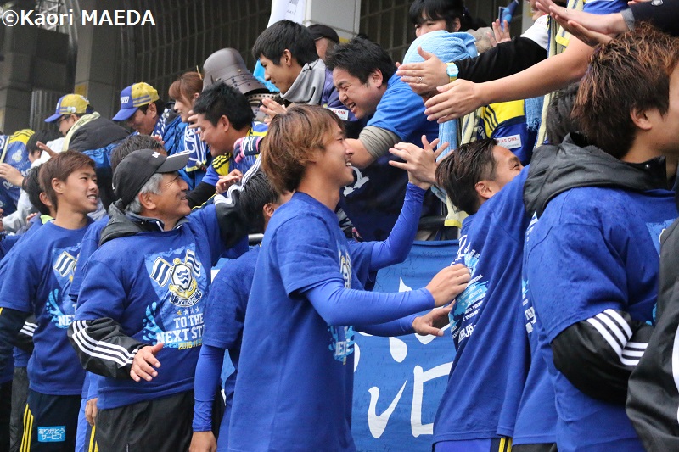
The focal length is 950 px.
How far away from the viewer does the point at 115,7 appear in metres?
14.8

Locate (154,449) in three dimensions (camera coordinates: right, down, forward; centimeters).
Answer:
(-82, 99, 421)

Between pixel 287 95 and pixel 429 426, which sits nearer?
pixel 429 426

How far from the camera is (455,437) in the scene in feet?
10.1

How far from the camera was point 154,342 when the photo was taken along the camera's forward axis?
431cm

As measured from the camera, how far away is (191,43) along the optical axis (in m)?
13.8

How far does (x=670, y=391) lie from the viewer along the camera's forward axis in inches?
74.5

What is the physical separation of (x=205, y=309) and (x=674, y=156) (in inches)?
95.4

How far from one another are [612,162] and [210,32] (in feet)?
37.9

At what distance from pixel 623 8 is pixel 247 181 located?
75.5 inches

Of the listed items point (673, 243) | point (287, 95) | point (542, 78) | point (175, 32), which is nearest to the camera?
point (673, 243)

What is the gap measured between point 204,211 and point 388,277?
0.98 m

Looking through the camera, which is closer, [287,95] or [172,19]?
[287,95]

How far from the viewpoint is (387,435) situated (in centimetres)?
434

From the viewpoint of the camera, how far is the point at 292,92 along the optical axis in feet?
18.1

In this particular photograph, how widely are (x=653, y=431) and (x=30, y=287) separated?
4.66 metres

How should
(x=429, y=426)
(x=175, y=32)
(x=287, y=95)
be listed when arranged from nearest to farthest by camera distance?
1. (x=429, y=426)
2. (x=287, y=95)
3. (x=175, y=32)

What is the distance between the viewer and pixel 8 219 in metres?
8.54

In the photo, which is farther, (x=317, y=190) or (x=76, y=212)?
(x=76, y=212)

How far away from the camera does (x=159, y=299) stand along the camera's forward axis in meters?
4.34

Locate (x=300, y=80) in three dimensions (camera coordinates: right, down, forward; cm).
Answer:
(-23, -84, 547)

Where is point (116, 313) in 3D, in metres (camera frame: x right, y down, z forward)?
(-1.01, 0.39, 4.28)

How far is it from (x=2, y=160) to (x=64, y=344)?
5.18m
